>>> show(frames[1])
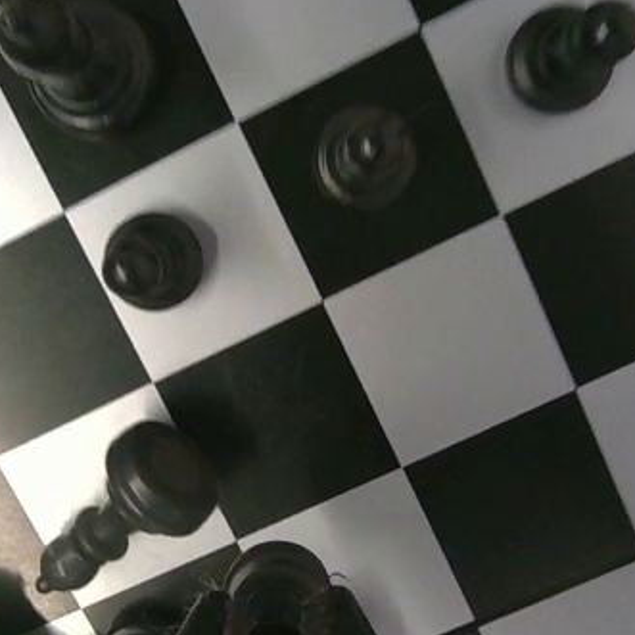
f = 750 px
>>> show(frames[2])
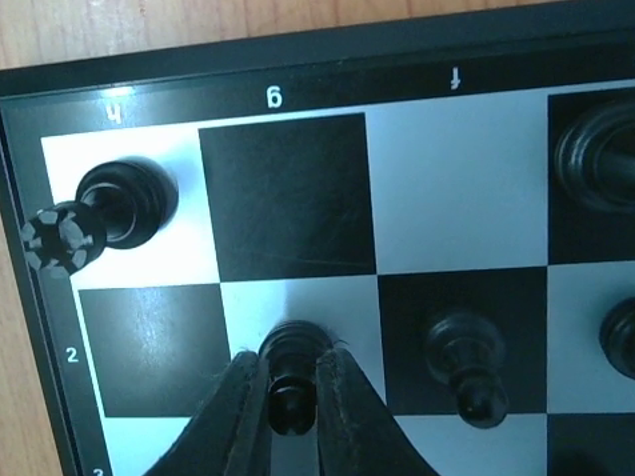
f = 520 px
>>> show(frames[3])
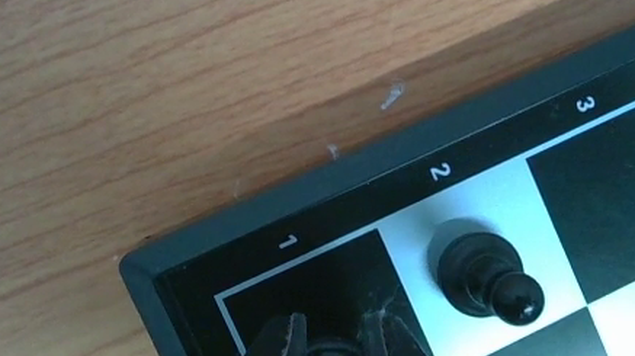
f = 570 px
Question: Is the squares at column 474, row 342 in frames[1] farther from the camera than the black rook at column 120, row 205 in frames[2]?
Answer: Yes

